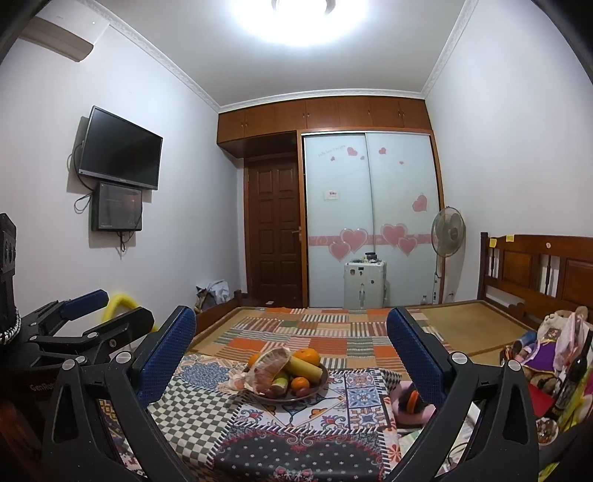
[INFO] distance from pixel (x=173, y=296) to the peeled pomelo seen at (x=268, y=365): 5.4ft
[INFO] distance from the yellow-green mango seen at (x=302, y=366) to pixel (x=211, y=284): 6.2ft
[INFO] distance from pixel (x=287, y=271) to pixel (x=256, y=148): 5.5ft
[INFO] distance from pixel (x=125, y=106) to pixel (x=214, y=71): 3.5ft
